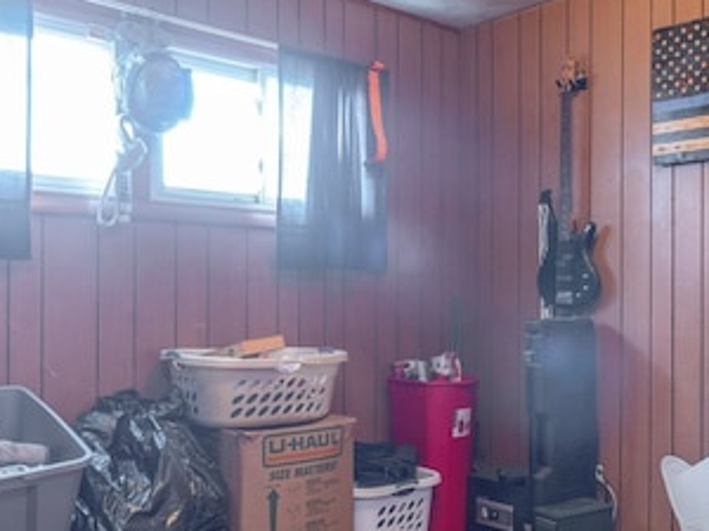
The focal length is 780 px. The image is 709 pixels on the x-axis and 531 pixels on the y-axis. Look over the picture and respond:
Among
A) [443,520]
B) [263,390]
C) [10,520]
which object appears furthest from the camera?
[443,520]

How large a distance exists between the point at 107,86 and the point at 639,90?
2.02 m

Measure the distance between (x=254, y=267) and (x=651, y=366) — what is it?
1.66m

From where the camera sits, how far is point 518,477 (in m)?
3.16

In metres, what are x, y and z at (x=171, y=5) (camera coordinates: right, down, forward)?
(-0.66, -0.96, 3.10)

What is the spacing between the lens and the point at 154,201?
120 inches

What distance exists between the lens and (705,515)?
2.77 meters

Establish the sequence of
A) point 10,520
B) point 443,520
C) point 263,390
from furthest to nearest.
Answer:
point 443,520 → point 263,390 → point 10,520

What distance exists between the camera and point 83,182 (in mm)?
2955

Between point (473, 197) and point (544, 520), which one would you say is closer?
point (544, 520)

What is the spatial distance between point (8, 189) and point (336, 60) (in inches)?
56.4

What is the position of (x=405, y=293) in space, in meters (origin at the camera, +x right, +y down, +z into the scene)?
(0.25, 0.14, 3.71)

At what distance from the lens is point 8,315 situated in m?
2.75

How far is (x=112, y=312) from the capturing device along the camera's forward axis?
9.68ft

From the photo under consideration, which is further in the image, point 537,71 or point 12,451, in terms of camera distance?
point 537,71

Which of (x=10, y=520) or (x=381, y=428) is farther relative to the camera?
(x=381, y=428)

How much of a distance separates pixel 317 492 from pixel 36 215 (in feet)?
4.36

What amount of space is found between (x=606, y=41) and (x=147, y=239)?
2.01 m

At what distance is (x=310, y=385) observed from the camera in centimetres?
286

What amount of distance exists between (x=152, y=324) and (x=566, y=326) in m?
1.57

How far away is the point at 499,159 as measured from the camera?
3.73m

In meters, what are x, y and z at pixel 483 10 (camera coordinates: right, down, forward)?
(0.61, -1.19, 3.67)

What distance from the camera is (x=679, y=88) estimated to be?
2.92 m
